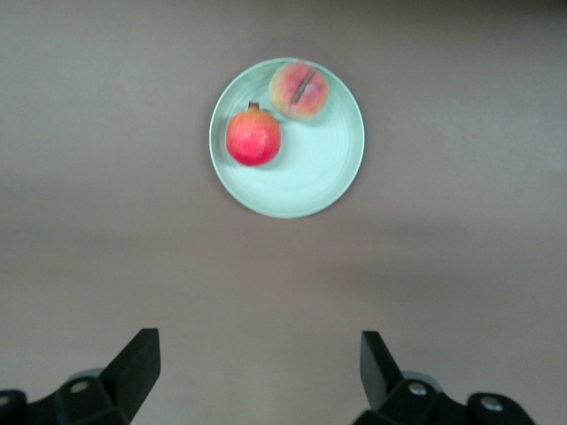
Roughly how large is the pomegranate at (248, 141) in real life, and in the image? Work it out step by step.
True size ~ 7.7 cm
Edge pixels: (233, 157), (273, 117)
Apparent size = sqrt((273 - 233)**2 + (157 - 117)**2) = 57 px
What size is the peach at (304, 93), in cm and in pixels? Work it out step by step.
True size ~ 8.0 cm
Edge pixels: (272, 77), (324, 103)
Apparent size = sqrt((324 - 272)**2 + (103 - 77)**2) = 58 px
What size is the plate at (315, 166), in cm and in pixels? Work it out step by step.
True size ~ 23.3 cm
Edge pixels: (286, 57), (286, 217)
Apparent size = 217 - 57 = 160 px
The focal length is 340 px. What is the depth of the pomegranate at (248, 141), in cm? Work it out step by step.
Distance = focal length * true size / apparent size = 340 * 7.7 / 57 = 45.9 cm
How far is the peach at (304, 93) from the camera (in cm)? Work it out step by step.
Distance = focal length * true size / apparent size = 340 * 8.0 / 58 = 46.9 cm
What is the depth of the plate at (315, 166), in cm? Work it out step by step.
Distance = focal length * true size / apparent size = 340 * 23.3 / 160 = 49.5 cm
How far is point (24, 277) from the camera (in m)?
0.566
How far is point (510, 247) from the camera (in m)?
0.562
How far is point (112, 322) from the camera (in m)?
0.583
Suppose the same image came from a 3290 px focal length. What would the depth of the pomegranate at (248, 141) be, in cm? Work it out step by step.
Distance = focal length * true size / apparent size = 3290 * 7.7 / 57 = 444.4 cm
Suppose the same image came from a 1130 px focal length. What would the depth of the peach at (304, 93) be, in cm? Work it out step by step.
Distance = focal length * true size / apparent size = 1130 * 8.0 / 58 = 155.9 cm
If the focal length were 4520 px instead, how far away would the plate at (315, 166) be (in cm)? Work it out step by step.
Distance = focal length * true size / apparent size = 4520 * 23.3 / 160 = 658.2 cm
